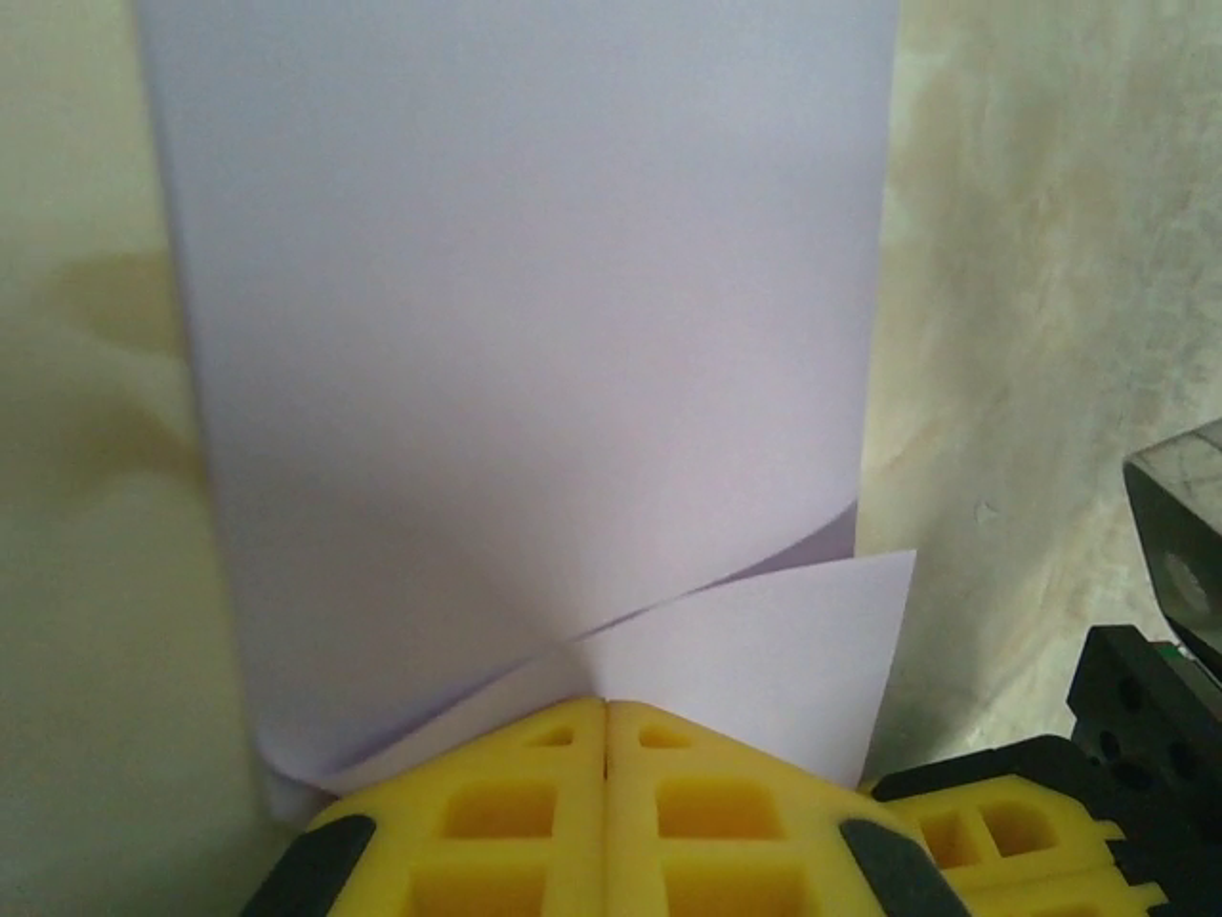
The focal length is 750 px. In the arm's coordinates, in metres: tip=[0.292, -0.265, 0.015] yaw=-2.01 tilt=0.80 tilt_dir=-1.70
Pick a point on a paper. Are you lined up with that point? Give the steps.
Paper: at (527, 258)
Where the gripper would land if it went straight down: (590, 730)
Offset right in the image ≈ -0.010 m
Offset up in the image ≈ 0.057 m
Image right, in the arm's axes = (cos(yaw), sin(yaw)) = (cos(-2.01), sin(-2.01)) = (-0.425, -0.905)
Image up, in the arm's axes = (-sin(yaw), cos(yaw)) = (0.905, -0.425)
Move = offset right × image right + offset up × image up = -0.010 × (-0.425, -0.905) + 0.057 × (0.905, -0.425) = (0.056, -0.015) m
New position = tip + move = (0.292, -0.265) + (0.056, -0.015) = (0.348, -0.280) m
Length of the move = √(0.056² + (-0.015)²) = 0.058 m
Lined up (within 0.02 m)? 0.058 ≥ 0.02, so no
